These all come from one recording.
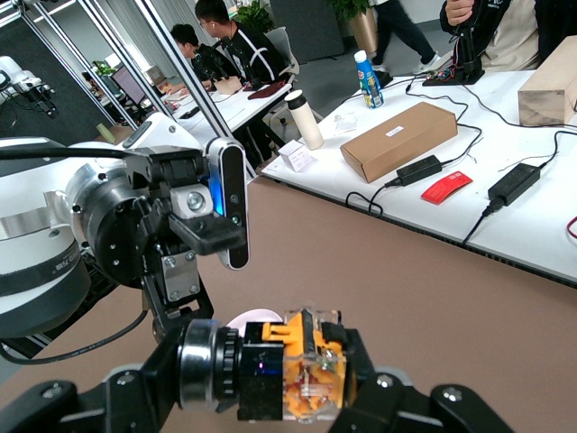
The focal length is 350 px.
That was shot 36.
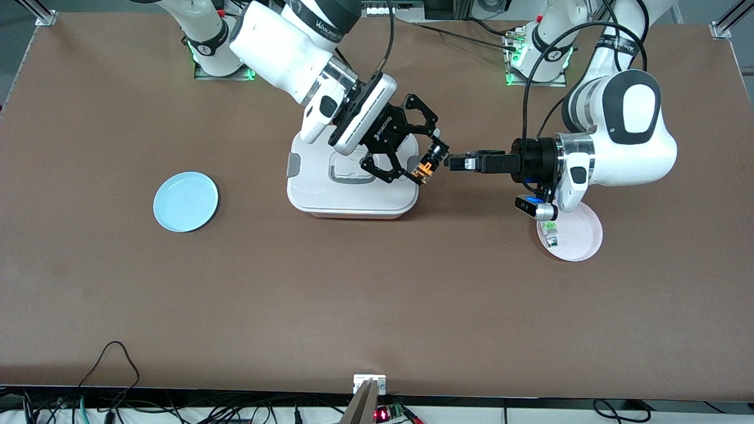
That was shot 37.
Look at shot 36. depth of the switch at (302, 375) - 133mm.
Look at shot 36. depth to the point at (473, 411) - 96mm.
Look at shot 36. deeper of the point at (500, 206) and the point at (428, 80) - The point at (428, 80).
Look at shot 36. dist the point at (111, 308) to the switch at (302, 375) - 1149mm.
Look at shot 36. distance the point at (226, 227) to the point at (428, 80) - 1321mm.
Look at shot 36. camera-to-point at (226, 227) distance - 204mm.
